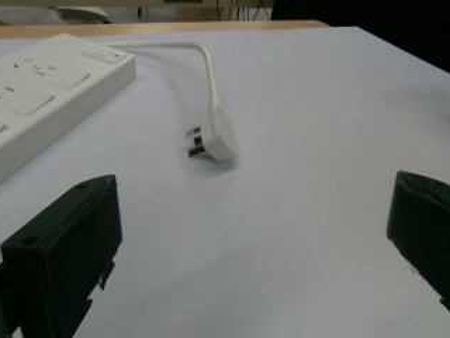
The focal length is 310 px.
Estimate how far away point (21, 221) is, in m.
0.18
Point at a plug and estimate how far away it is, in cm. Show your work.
Location: (213, 135)
Opposite edges: (212, 104), (212, 155)
Apparent span = 155 − 104 = 51 px
Real span ≈ 3.9 cm
Distance from the camera = focal length × real span / apparent span = 310 × 3.9 / 51 = 23.7 cm
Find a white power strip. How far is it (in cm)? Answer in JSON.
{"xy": [3, 109], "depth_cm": 21.1}
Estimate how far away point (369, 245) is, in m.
0.21
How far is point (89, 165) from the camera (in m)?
0.22
